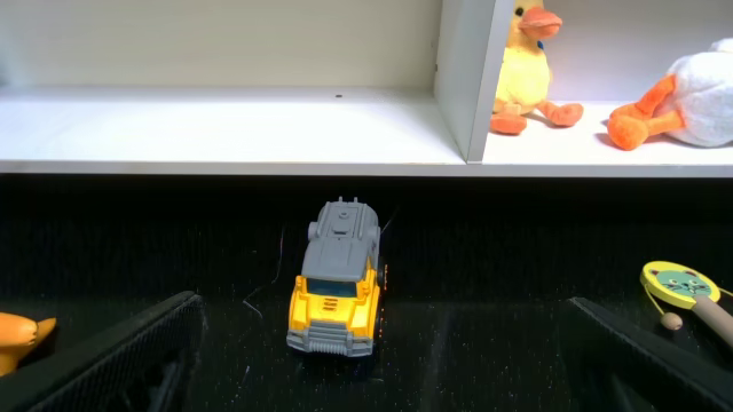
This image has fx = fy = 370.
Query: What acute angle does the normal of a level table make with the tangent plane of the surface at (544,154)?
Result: 84°.
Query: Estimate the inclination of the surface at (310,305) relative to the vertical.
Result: 58°.
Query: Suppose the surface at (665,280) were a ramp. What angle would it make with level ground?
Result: 11°.
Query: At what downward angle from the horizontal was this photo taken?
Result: 34°.
